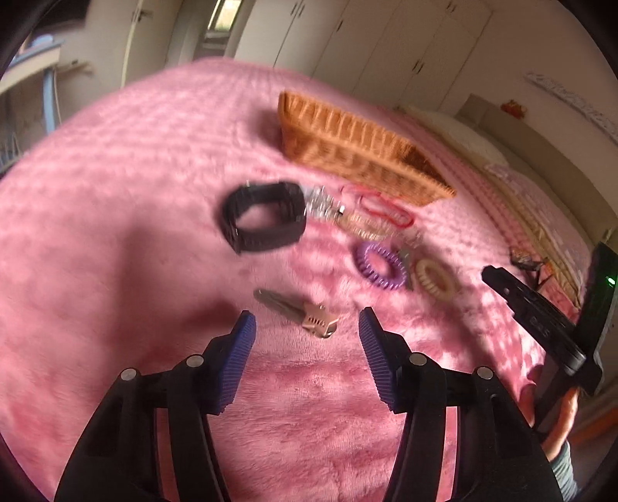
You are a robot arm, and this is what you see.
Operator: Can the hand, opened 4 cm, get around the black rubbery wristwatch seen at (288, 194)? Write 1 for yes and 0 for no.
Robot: 0
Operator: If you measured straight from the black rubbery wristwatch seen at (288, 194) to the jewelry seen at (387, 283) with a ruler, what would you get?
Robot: Around 10.9 cm.
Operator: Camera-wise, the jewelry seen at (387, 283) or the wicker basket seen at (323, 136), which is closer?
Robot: The jewelry is closer.
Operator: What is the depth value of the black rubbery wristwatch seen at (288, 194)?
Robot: It's about 17.7 cm away.
